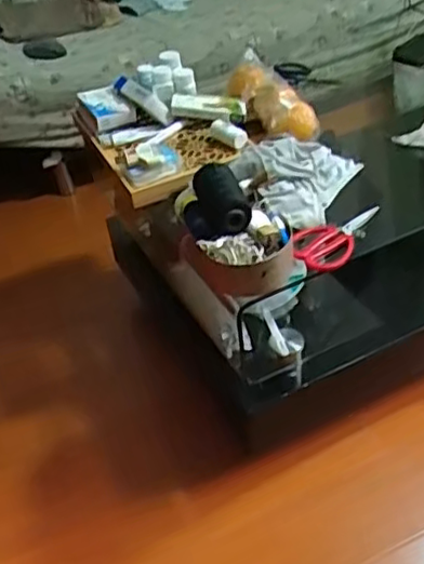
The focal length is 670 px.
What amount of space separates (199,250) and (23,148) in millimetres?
1096

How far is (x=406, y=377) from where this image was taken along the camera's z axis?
128.3 cm

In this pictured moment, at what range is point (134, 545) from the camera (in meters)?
1.091

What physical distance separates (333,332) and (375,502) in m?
0.352

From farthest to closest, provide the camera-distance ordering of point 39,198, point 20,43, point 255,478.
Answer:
1. point 39,198
2. point 20,43
3. point 255,478

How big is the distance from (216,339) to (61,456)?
1.480 ft

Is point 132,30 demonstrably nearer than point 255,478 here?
No

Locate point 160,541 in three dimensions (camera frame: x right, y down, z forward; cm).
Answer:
(-8.5, 42.8, 109.2)

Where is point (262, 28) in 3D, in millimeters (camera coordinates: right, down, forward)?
(154, -770, 2056)

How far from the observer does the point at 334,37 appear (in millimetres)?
2172

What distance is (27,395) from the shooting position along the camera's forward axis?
137.4cm

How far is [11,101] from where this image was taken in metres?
1.738

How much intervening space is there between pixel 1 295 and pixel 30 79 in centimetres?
56.8

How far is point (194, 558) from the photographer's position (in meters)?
1.059

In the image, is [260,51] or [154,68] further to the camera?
[260,51]

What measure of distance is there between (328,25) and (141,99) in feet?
3.745

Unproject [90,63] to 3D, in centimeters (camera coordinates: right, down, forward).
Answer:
(-34.1, -61.4, 191.3)

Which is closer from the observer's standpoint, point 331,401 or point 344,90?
point 331,401

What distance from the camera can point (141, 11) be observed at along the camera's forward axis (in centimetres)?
227.2

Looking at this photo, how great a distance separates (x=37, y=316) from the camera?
155.6 centimetres

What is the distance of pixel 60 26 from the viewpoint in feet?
7.489

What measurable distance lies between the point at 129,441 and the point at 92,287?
47.2 cm

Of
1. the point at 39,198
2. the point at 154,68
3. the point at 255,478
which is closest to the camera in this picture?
the point at 255,478
